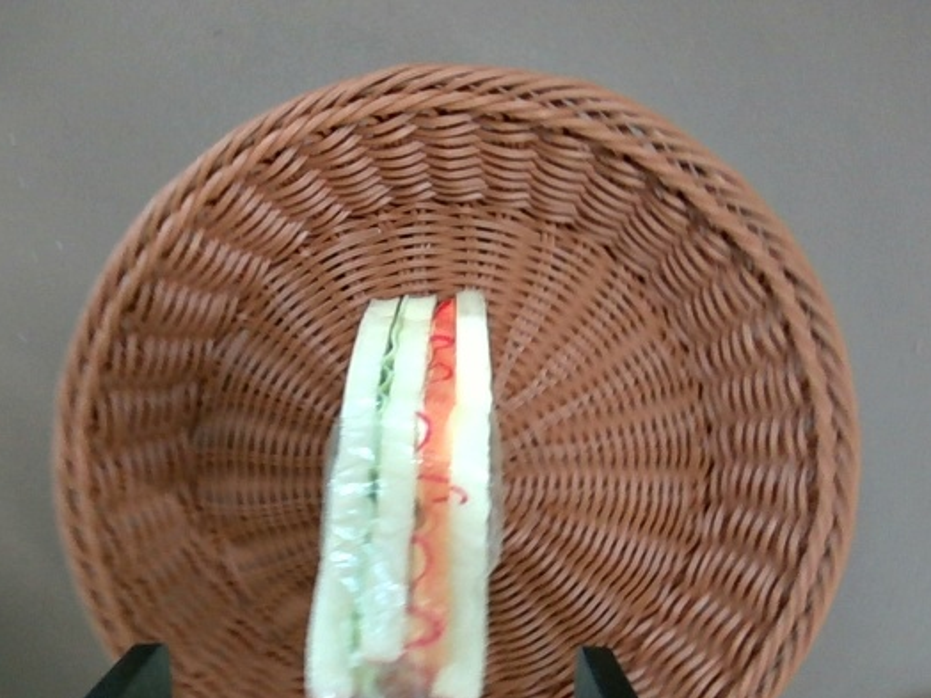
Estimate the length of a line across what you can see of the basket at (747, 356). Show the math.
Real span ≈ 28.9 cm
Opposite edges: (99, 635), (808, 264)
Span in the image = √((808 - 99)² + (635 - 264)²) = 800 px
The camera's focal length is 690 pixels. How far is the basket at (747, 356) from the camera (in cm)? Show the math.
Depth = focal length × real span / span in the image = 690 × 28.9 / 800 = 24.9 cm
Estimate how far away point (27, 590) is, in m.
0.316
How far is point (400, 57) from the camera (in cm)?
27.7
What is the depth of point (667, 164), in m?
0.227
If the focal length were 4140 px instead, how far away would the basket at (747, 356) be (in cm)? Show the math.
Depth = focal length × real span / span in the image = 4140 × 28.9 / 800 = 149.6 cm
